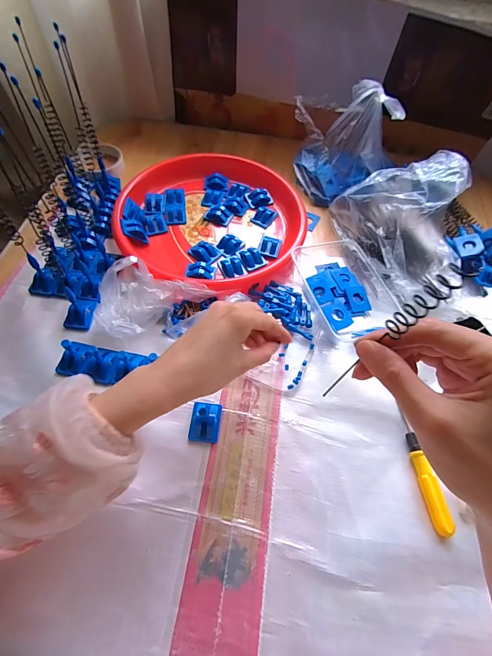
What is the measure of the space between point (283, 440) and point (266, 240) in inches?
12.08

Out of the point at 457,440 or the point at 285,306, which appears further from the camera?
the point at 285,306

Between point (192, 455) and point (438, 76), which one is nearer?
point (192, 455)

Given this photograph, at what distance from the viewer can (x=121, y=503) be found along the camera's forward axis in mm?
336

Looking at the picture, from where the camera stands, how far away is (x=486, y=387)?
0.174m

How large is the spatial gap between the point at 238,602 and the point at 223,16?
849mm

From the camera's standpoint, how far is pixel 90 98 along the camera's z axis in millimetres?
673

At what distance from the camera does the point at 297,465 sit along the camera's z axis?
36.8cm

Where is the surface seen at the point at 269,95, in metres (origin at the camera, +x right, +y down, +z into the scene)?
(0.047, -0.473, 0.672)

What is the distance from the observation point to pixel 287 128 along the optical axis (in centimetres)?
70.4

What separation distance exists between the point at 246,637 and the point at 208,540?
8.1 centimetres

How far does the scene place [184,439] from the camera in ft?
1.241

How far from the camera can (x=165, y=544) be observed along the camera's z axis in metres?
0.323

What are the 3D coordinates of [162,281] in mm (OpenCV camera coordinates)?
(-110, -62, 436)

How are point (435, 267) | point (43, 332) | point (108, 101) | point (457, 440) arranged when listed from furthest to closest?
1. point (108, 101)
2. point (435, 267)
3. point (43, 332)
4. point (457, 440)

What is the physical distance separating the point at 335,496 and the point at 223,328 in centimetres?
22.5

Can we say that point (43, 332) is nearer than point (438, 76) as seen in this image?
Yes

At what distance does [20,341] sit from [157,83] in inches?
22.78

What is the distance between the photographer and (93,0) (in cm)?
58.9

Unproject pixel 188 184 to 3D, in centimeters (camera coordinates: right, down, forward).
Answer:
(-10.4, -26.0, 60.0)

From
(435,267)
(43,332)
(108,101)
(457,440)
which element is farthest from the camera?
(108,101)

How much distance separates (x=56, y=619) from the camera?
28.5 cm

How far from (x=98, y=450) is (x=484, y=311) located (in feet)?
1.806
